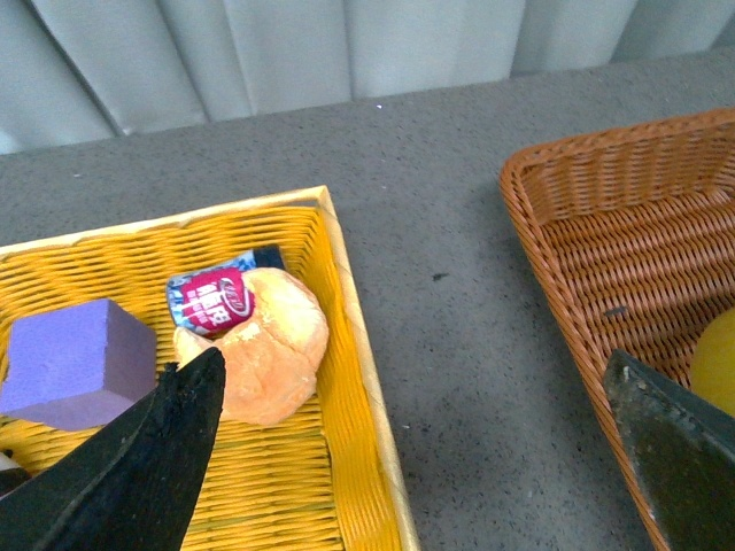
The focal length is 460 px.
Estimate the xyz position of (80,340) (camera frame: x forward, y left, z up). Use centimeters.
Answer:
(25.9, 16.3, -3.3)

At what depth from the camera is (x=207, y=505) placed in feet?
0.88

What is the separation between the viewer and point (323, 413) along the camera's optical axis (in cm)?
29.2

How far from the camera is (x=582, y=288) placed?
1.089ft

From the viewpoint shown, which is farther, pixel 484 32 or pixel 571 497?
pixel 484 32

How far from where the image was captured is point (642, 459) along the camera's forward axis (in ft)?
0.29

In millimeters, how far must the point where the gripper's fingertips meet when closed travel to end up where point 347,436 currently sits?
175

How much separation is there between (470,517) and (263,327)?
16.6 centimetres

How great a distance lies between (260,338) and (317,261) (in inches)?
3.05

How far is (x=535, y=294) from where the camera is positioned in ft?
1.13

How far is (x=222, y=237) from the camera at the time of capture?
1.055 feet

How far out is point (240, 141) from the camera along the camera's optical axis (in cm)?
42.9

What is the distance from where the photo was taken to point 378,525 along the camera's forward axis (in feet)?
0.73

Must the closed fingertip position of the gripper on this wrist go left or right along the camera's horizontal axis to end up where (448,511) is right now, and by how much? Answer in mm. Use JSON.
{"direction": "right", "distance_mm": 38}

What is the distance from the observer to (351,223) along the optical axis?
38.0 centimetres

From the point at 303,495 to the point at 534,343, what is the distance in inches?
7.27

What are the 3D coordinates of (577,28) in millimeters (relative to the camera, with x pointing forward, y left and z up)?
(439, -203, 247)

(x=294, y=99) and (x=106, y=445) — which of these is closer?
(x=106, y=445)

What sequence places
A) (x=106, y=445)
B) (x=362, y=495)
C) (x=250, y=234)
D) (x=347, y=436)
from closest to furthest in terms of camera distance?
(x=106, y=445) < (x=362, y=495) < (x=347, y=436) < (x=250, y=234)

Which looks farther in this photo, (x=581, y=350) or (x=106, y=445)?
(x=581, y=350)

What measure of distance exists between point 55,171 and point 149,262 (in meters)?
0.18

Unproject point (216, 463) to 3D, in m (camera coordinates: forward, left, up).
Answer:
(0.280, 0.093, -0.111)

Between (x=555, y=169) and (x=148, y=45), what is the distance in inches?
13.01

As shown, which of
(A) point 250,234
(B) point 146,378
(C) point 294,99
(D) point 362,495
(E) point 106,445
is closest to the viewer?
(E) point 106,445

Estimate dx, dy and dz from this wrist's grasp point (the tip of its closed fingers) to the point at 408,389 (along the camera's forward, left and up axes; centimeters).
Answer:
(20.9, -1.8, -5.4)

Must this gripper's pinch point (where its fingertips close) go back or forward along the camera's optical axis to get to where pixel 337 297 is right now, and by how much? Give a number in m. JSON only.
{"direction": "forward", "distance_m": 0.178}

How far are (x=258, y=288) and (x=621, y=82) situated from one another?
43.2 cm
